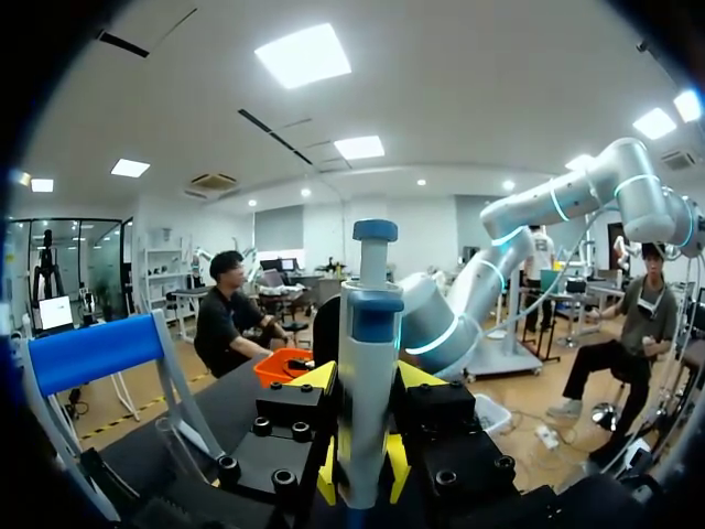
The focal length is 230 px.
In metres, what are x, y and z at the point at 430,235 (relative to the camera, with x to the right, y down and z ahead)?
(1.503, -0.918, 5.091)

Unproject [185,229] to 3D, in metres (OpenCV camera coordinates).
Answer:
(-3.816, -0.992, 3.884)

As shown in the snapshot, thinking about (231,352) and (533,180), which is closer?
(231,352)

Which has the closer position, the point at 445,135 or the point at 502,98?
the point at 502,98

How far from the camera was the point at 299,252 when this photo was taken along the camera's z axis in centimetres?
572.9

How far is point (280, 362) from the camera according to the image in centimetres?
59.0

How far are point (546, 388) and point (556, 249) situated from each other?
4.694m

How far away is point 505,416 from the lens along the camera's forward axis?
92.5 cm

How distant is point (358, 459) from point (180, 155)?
3.595 metres

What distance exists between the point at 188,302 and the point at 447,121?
5.407m

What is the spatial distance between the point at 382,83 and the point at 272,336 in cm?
226.7

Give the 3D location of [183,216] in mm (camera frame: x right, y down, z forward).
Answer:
(-3851, -1271, 3791)

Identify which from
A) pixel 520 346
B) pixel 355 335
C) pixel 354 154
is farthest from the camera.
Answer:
pixel 354 154

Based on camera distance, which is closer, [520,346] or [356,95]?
[356,95]

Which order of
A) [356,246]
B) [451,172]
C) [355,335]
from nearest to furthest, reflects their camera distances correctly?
1. [355,335]
2. [451,172]
3. [356,246]

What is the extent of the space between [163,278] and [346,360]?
5.040m

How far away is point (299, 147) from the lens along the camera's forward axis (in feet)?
8.934

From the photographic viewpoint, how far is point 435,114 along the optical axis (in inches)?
78.50

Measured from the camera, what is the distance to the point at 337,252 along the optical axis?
18.030ft

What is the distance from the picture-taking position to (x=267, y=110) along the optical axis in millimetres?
1764

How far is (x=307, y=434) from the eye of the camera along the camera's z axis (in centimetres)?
6.0

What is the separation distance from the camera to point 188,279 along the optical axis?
4051 millimetres

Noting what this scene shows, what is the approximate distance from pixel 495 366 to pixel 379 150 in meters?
2.967
